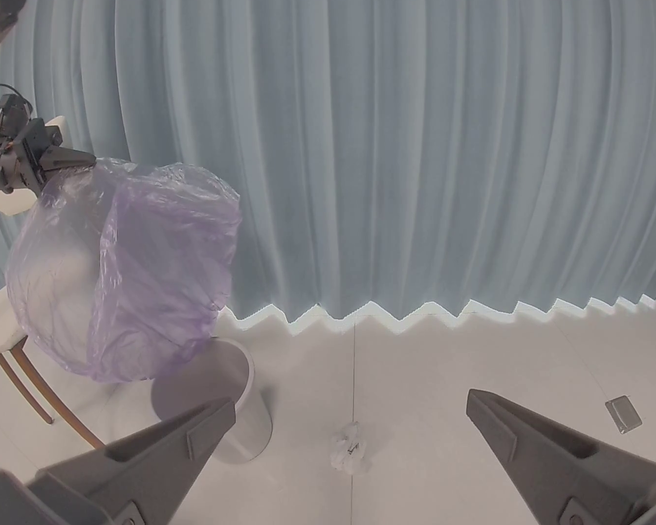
From the lens, the spot at pixel x=304, y=287 is about 0.84m away.
The spot at pixel x=323, y=93 and the spot at pixel x=345, y=259 differ in depth, and the closer of them is the spot at pixel x=323, y=93.
The spot at pixel x=237, y=366 appears at a camera distance of 0.55m.
In camera coordinates, the spot at pixel x=297, y=316 has a depth of 0.86m.
The photo places the spot at pixel x=412, y=259 at a depth of 0.70m.
From the lens, the spot at pixel x=252, y=74 is about 0.50m away.
The 3D distance between the spot at pixel x=412, y=259 and the spot at pixel x=323, y=93 comes to 0.49m.
